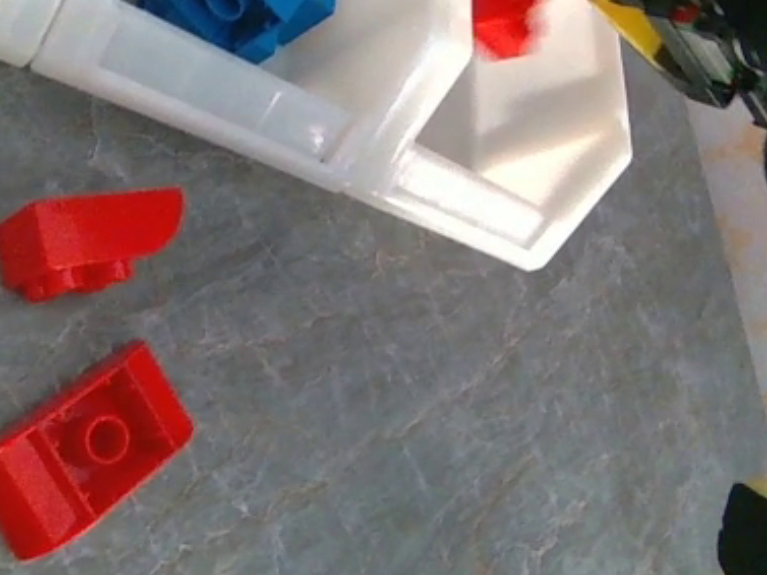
How far forward of the tool tip is the loose red legos, along the tool axis?
4 inches
In which lateral direction, left or right, does the loose red legos sit relative to the gripper?
left
